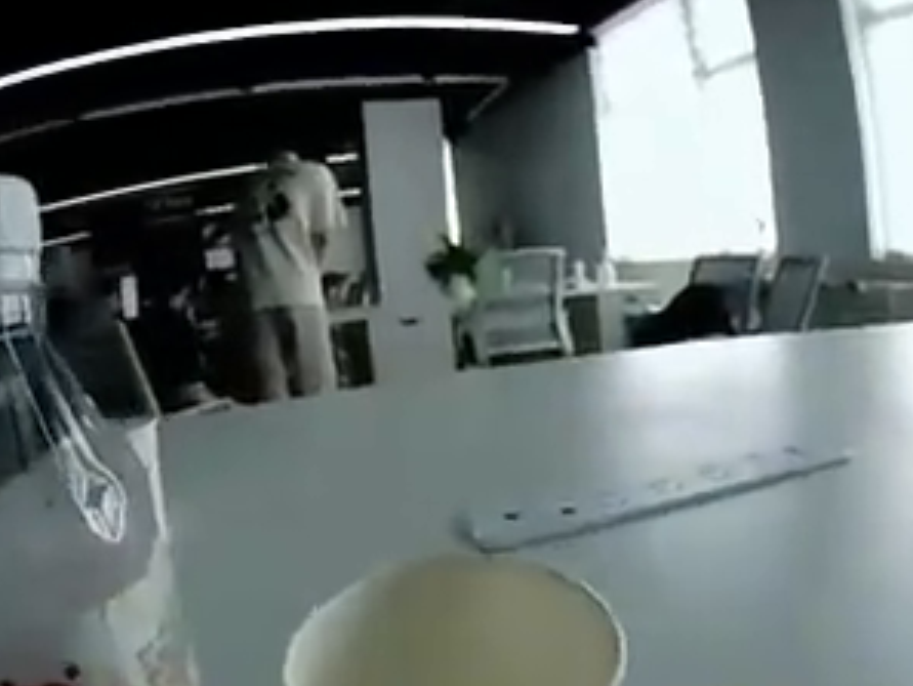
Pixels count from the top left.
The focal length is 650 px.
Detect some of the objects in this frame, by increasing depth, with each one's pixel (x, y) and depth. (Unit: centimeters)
- white ruler: [499, 527], 38.2 cm
- white chair: [521, 293], 321.7 cm
- green potted plant: [453, 266], 353.4 cm

